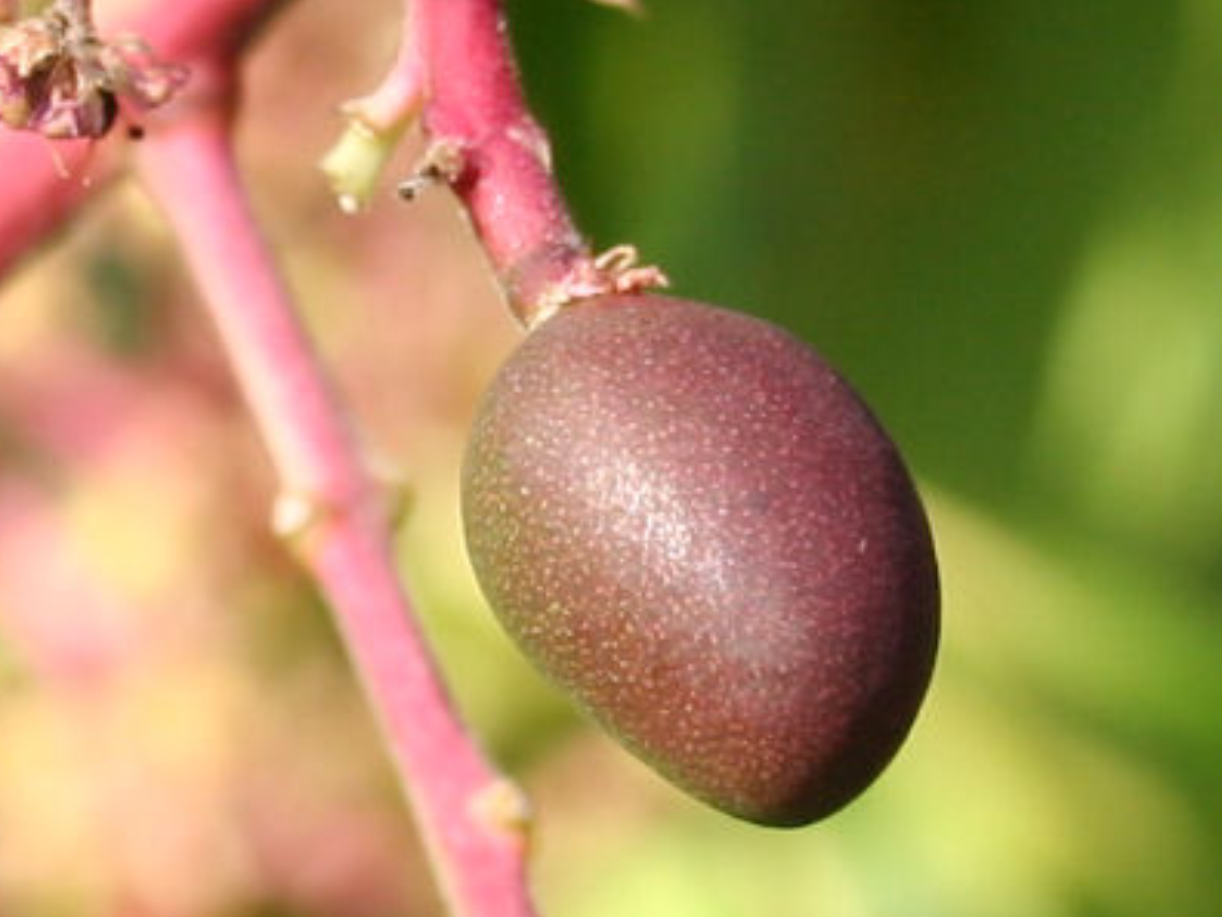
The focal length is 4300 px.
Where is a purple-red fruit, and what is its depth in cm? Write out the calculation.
Location: (705, 551)
Edge pixels: (544, 322), (871, 779)
Apparent span = √((871 − 544)² + (779 − 322)²) = 562 px
Real span ≈ 3.1 cm
Distance = focal length × real span ÷ apparent span = 4300 × 3.1 ÷ 562 = 23.7 cm
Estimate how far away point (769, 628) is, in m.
0.235
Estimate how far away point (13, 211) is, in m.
0.308
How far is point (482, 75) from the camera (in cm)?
25.3
